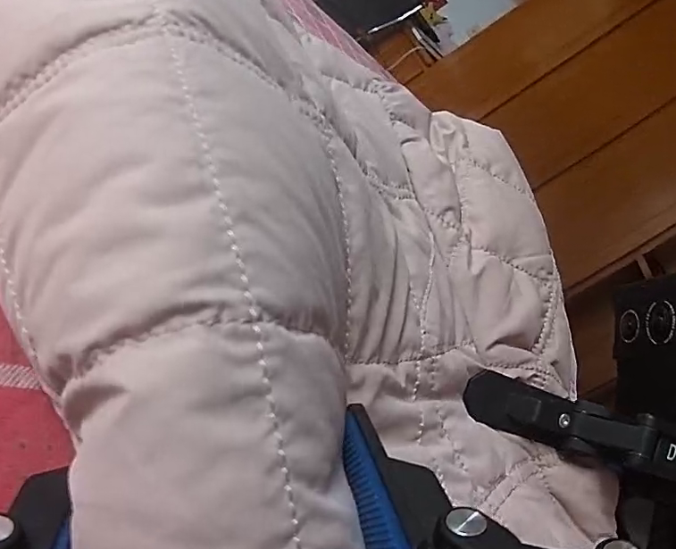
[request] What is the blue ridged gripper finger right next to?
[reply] The pale pink quilted fabric
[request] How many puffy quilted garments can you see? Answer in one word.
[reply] One
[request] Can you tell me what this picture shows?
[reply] A pale pink quilted garment lies in front of a robot gripper with black and blue parts, with brown wooden furniture in the background.
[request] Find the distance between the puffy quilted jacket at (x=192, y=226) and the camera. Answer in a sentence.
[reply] The camera depth at the puffy quilted jacket at (x=192, y=226) is 9.7 centimetres.
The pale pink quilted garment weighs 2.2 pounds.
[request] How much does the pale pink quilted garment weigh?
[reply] 2.2 pounds
